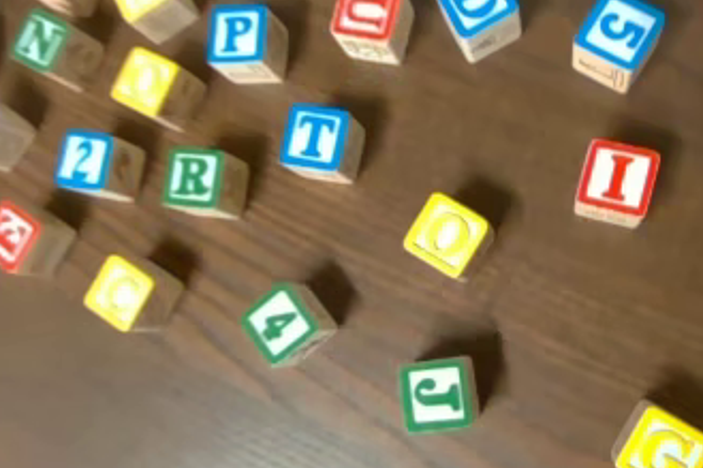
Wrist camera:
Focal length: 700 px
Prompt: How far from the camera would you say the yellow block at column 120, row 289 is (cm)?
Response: 35

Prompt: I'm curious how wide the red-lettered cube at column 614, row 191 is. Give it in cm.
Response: 3

